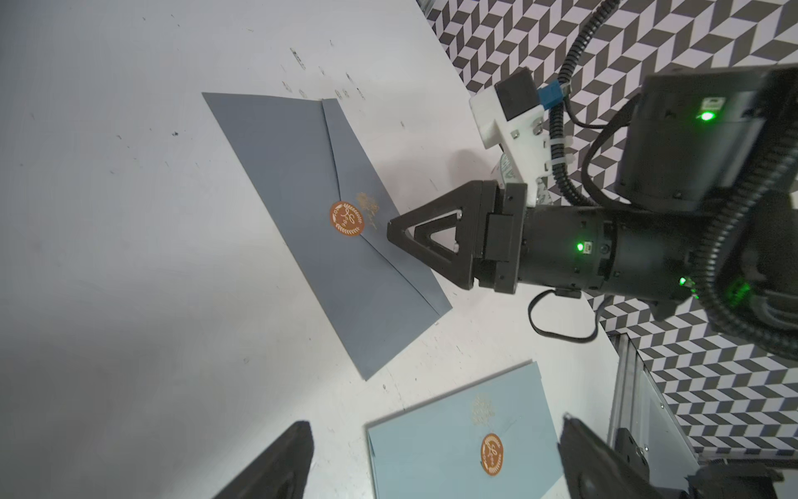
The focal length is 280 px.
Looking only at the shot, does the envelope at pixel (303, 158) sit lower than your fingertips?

No.

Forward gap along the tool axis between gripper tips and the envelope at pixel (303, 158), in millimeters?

186 millimeters.

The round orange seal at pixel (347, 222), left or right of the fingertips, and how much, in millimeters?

Left 64 millimeters.

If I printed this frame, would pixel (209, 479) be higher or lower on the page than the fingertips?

Lower.

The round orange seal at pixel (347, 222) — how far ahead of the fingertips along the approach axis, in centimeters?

16.7 centimeters.

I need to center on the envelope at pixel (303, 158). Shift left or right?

Left.

